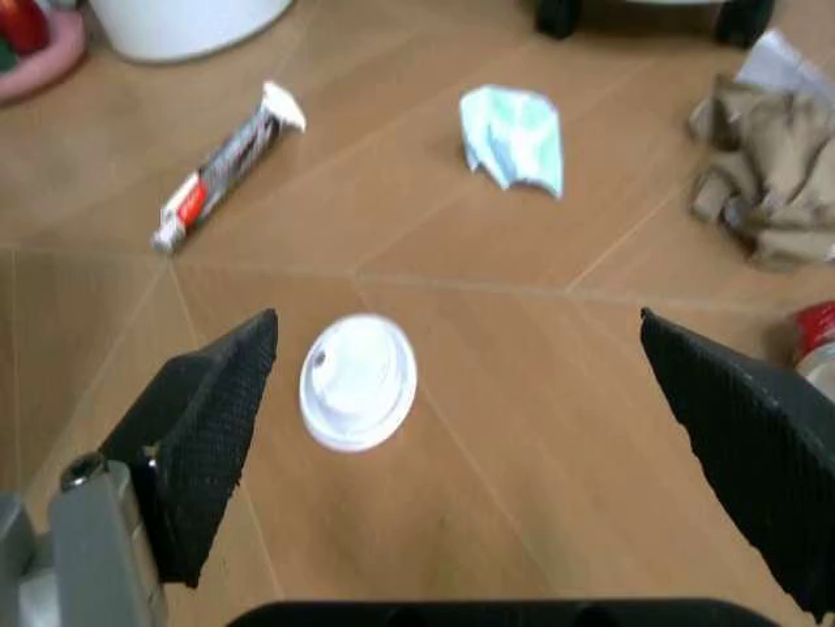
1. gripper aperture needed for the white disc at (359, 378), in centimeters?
9.5 cm
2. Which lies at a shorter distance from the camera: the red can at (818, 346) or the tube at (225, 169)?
the red can
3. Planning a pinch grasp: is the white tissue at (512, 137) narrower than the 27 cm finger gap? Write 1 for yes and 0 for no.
1
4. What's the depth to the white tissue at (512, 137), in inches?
17.4 in
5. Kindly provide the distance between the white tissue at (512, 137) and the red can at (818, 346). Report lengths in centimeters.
28.2 cm
